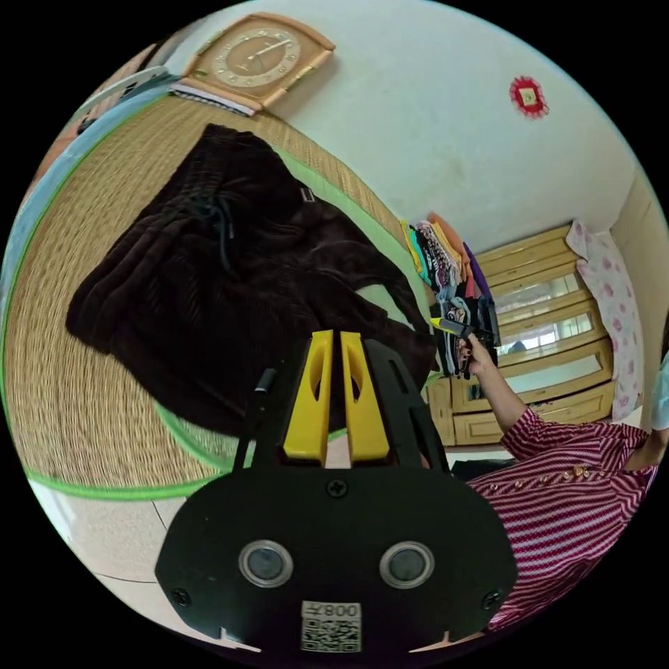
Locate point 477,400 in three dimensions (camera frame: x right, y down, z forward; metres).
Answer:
(1.157, 0.486, 1.335)

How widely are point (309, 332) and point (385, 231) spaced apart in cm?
72.3

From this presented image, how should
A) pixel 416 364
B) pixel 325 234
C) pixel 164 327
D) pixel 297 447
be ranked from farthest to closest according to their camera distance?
1. pixel 416 364
2. pixel 325 234
3. pixel 164 327
4. pixel 297 447

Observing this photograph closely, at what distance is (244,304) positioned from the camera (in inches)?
8.66

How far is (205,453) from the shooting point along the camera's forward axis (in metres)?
0.146

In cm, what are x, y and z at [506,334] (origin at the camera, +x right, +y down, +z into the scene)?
(139.5, -5.3, 125.8)

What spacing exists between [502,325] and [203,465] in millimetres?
1898

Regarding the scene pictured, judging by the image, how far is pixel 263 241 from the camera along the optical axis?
0.263m

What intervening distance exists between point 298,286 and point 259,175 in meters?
0.217

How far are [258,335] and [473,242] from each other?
1.738 m

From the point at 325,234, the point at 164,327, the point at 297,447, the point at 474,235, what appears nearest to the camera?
the point at 297,447

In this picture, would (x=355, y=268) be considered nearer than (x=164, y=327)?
No

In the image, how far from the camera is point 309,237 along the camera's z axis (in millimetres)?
358

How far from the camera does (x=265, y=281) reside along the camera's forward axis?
25.6cm

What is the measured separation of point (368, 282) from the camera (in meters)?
0.507

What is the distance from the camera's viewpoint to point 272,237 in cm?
27.9

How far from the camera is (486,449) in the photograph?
4.076 feet

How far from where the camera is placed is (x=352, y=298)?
358mm

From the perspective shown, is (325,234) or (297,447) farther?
(325,234)

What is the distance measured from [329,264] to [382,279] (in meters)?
0.241

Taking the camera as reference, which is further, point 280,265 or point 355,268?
point 355,268

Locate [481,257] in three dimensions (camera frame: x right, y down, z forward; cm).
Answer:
(128.2, -73.9, 136.0)

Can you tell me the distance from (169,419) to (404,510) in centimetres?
19.7
